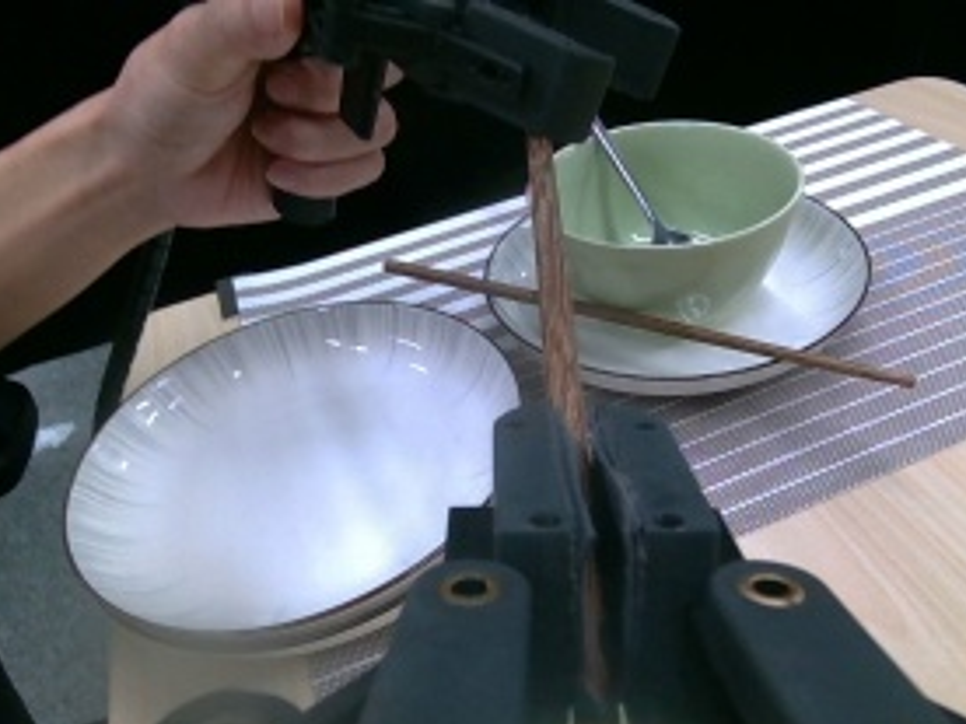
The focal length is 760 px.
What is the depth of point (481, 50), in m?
0.194
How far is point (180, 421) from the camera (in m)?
0.336
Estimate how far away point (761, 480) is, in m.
0.302
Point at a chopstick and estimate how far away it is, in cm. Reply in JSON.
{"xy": [421, 271], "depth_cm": 38.2}
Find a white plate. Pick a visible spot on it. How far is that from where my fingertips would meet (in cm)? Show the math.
Where the fingertips would meet: pixel (565, 461), depth ≈ 11.2 cm
White plate: pixel (278, 470), depth ≈ 32.7 cm
Ahead = object depth − fingertip depth = 32.7 − 11.2 = 21.5 cm
Right of the fingertips ≈ -10.6 cm
Down from the fingertips ≈ 1.6 cm
Distance = √(ahead² + right² + down²) = √(21.5² + (-10.6)² + 1.6²) = 24.0 cm
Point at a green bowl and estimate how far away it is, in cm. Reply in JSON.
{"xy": [715, 173], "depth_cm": 37.9}
